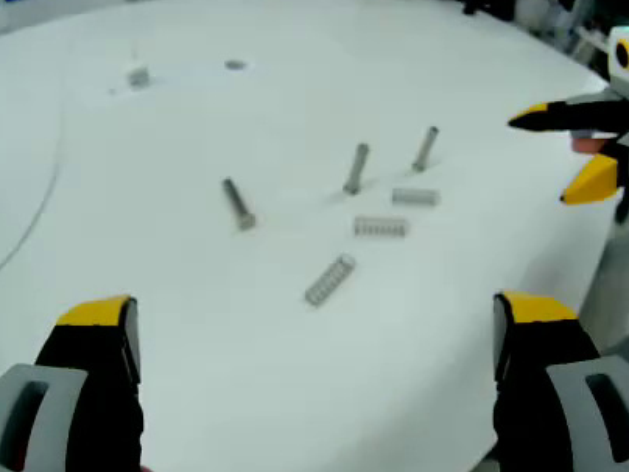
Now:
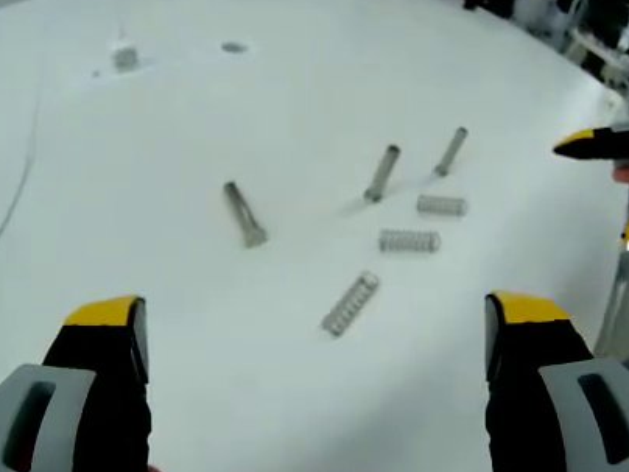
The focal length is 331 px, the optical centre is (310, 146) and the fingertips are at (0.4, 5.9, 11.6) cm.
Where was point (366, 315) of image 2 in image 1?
[343, 290]
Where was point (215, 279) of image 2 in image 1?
[212, 258]
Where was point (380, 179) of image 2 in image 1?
[355, 175]
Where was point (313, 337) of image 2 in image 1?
[294, 307]
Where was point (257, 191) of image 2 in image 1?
[249, 185]
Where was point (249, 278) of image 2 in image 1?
[240, 258]
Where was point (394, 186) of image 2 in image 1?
[371, 180]
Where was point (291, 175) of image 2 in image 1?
[280, 172]
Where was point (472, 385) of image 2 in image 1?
[438, 351]
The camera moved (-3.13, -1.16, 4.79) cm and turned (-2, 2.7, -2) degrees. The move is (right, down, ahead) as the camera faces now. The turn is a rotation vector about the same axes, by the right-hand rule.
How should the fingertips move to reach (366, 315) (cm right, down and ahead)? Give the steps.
In image 1: (343, 290)
Lens distortion: too large to triangulate
Depth by eye ≈ 20.8 cm
Right of the camera ≈ 3.9 cm
Down from the camera ≈ 11.8 cm
Offset = (right, down, depth) - fingertips = (3.9, 11.8, 20.8) - (0.4, 5.9, 11.6) = (3.5, 5.9, 9.2) cm
Is that point where the fingertips would close? no
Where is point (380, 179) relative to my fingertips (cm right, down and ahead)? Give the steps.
In image 1: (355, 175)
Lens distortion: small
Corrected for the turn = (355, 175) rotated by (2, -2.7, 2) degrees = (338, 165)
Shift in x = 338 - 380 = -42 px
Pixels from centre = 338 - 310 = 28 px
Depth = (focal length * move right - pixels from centre * move ahead) / shift = (331 * (-3.13) - 28 * 4.79) / (-42) = (-1036.03 - 134.12) / (-42) = -1170.15 / (-42) = 27.9 cm
Right of the camera ≈ 6.0 cm
Down from the camera ≈ 2.9 cm
Offset = (right, down, depth) - fingertips = (6.0, 2.9, 27.9) - (0.4, 5.9, 11.6) = (5.6, -3.0, 16.3) cm
Is that point where the fingertips would close? no
